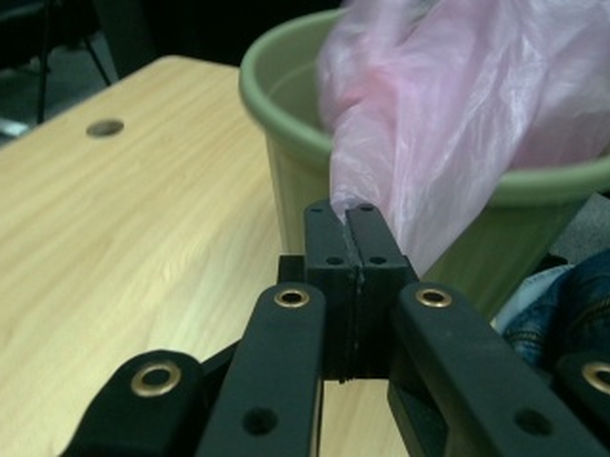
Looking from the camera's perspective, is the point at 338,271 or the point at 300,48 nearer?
the point at 338,271

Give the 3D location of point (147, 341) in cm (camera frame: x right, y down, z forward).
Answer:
(-12.3, 8.9, 32.3)

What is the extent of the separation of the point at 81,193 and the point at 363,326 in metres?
0.455

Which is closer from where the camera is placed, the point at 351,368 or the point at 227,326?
the point at 351,368

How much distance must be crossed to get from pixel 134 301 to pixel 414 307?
32.7cm

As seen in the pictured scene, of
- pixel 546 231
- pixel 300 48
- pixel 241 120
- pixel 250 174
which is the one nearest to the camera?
pixel 546 231

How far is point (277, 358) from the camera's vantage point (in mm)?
60

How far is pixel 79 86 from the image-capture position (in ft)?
6.736

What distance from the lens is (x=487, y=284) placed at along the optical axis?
216 mm

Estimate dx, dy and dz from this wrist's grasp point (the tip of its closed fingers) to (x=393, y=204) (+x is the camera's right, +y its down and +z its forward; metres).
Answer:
(0.018, -0.009, 0.017)

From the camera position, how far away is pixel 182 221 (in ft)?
1.392

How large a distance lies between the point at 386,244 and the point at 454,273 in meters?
0.128

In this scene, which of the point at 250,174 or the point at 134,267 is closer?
the point at 134,267

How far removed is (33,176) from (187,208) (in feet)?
0.651

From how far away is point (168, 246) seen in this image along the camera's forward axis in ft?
1.307

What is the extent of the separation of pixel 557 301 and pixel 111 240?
41.9 centimetres

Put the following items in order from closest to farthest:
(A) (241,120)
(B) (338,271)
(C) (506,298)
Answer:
(B) (338,271)
(C) (506,298)
(A) (241,120)

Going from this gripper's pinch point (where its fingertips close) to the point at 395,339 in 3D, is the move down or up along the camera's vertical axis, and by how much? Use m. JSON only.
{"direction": "down", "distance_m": 0.020}

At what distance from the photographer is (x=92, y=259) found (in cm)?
38.5

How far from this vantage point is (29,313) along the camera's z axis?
34.1cm

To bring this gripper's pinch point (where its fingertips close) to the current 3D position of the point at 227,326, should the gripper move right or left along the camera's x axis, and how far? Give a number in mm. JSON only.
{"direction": "left", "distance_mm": 72}

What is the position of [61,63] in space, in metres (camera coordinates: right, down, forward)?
(-1.333, -0.905, 2.255)

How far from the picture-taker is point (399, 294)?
0.253 feet

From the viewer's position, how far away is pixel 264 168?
0.494m

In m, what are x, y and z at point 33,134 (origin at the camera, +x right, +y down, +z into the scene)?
(-0.359, -0.125, 0.544)

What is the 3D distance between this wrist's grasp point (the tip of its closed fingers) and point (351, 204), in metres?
0.014

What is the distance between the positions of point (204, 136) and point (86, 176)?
15.2cm
